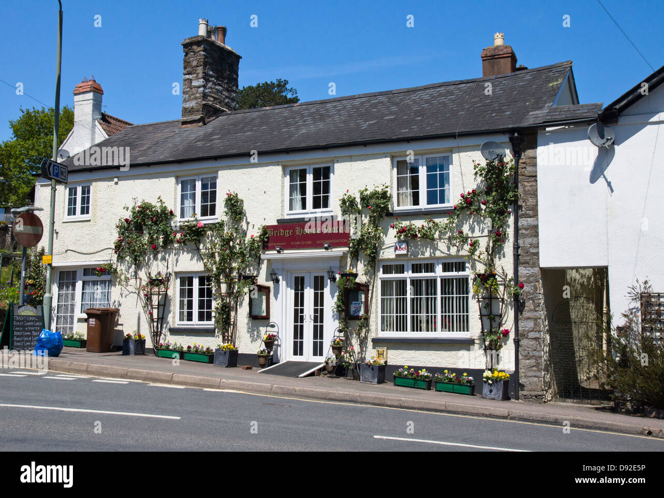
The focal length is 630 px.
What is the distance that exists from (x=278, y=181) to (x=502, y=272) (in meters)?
5.85

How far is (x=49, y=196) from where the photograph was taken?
18.9 m

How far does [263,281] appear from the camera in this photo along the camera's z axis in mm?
15549

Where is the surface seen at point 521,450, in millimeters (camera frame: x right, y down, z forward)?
(2206, 2343, 7368)

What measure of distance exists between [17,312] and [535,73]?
13505 millimetres

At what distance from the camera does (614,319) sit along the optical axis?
12.1m

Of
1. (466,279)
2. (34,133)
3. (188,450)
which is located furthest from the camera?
(34,133)

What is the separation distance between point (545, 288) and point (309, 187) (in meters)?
5.89

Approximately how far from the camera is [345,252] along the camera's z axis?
47.5 ft

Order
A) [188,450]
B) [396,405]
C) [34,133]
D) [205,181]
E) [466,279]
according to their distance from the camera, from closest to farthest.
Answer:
[188,450], [396,405], [466,279], [205,181], [34,133]

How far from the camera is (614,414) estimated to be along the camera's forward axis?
36.4 ft

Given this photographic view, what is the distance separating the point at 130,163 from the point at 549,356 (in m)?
11.7

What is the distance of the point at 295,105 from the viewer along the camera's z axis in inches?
734

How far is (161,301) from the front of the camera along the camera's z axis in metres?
16.7

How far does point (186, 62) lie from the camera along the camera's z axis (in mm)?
19552

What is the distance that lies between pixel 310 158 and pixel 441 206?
11.2 ft

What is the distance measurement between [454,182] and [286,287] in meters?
4.71

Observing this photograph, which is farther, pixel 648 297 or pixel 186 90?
pixel 186 90

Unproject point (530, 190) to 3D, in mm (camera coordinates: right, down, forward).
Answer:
(4097, -1199, 13073)

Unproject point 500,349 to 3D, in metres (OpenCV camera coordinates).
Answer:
(3.43, 2.05, 12.89)

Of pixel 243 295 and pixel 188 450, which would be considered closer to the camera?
pixel 188 450

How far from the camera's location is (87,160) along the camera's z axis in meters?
18.4

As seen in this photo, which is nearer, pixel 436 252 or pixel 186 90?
pixel 436 252
